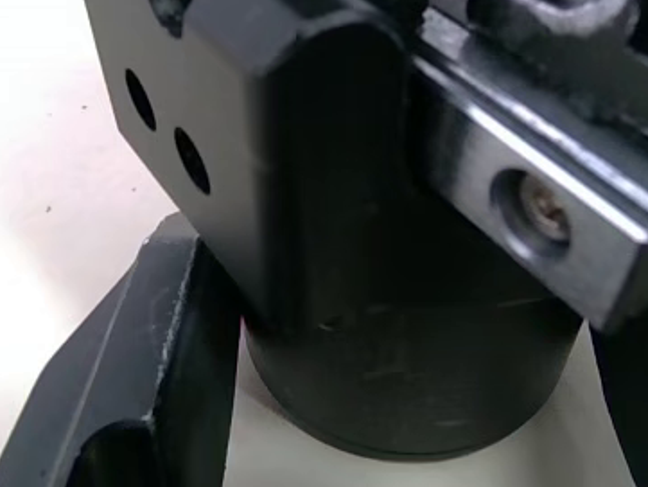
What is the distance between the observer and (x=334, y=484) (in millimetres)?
92

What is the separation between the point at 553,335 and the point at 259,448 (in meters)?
0.04

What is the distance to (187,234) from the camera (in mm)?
75

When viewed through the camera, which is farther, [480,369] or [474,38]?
[480,369]

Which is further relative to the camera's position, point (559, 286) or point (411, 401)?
point (411, 401)

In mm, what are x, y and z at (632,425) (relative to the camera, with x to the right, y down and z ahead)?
(34, 20, 78)

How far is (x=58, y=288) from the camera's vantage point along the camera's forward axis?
108mm

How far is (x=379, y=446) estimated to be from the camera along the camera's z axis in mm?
88

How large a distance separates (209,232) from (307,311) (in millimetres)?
12

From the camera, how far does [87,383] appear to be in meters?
0.06

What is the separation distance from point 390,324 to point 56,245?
65 millimetres

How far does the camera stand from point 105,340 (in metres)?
0.07

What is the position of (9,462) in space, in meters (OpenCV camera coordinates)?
(-0.026, 0.018, 0.061)

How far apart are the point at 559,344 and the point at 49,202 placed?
0.273 ft

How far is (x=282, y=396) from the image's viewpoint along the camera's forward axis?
8.8cm

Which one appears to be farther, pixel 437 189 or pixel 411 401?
pixel 411 401

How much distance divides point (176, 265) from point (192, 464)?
1.9 centimetres

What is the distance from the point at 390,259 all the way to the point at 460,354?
0.02 meters

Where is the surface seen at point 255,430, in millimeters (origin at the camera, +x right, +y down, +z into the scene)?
(-8, 23, 91)

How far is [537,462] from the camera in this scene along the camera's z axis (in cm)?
9.3

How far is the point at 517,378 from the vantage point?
0.08m
